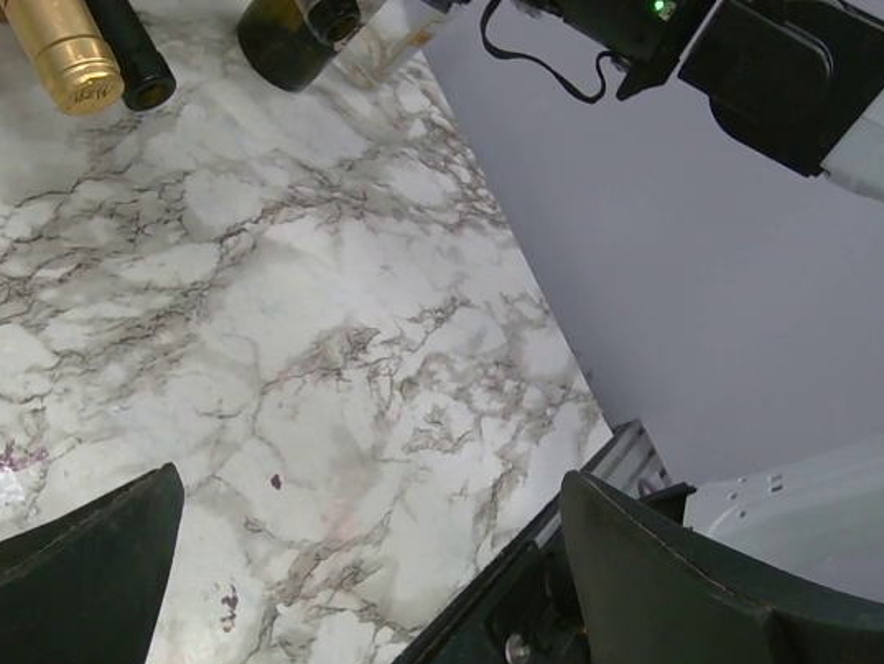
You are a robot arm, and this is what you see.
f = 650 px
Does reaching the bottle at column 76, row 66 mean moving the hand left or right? left
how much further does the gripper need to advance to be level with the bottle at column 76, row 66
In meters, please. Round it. 0.17
